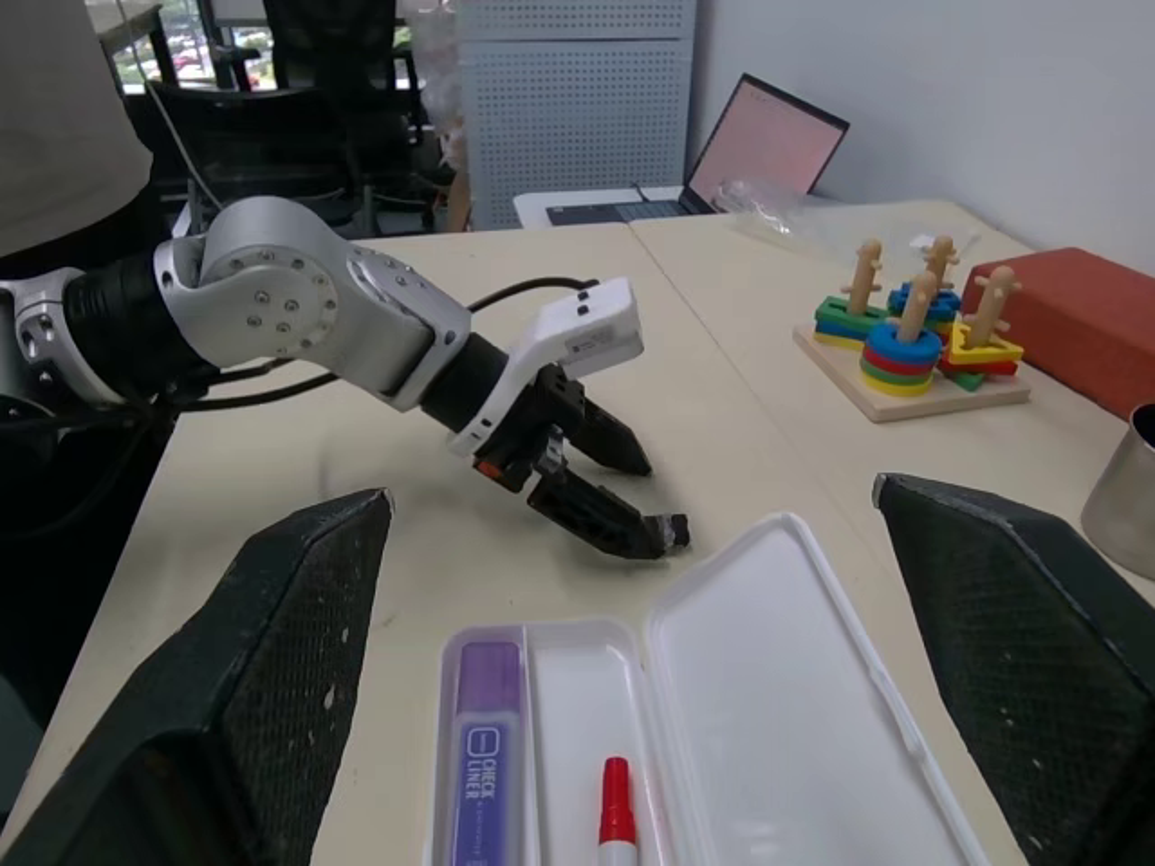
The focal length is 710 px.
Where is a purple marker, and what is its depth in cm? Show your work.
Location: (488, 722)
Edge pixels: (454, 753), (520, 755)
Span in the image = √((520 − 454)² + (755 − 753)²) = 66 px
True span ≈ 2.7 cm
Distance = focal length × true span / span in the image = 710 × 2.7 / 66 = 29.0 cm
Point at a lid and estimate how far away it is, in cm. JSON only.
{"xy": [771, 630], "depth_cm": 26.5}
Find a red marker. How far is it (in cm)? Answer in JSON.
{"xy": [619, 830], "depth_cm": 25.6}
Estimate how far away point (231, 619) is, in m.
0.064
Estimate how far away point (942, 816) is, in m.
0.189
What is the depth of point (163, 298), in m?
0.292
